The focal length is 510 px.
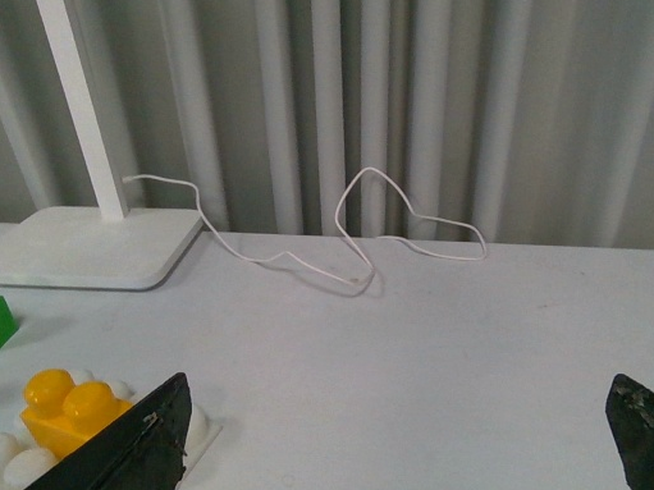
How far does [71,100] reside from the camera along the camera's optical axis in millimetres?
542

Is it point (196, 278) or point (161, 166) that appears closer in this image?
point (196, 278)

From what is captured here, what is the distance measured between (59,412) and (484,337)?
0.318m

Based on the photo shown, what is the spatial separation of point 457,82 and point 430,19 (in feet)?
0.263

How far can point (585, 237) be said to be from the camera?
597 millimetres

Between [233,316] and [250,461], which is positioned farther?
[233,316]

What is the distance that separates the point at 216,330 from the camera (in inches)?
17.68

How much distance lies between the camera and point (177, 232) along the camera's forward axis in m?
0.586

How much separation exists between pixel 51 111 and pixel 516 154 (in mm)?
561

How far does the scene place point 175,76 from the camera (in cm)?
57.7

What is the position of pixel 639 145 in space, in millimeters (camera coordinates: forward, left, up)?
(516, -323, 103)

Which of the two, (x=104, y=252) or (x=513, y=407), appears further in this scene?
(x=104, y=252)

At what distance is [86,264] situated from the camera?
531 millimetres

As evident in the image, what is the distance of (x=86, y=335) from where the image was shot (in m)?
0.449

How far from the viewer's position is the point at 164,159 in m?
0.652

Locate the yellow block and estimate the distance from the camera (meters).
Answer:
(68, 410), 0.276 meters

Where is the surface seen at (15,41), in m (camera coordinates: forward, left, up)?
(0.610, 0.358, 0.234)

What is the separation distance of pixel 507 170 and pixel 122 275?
421 mm
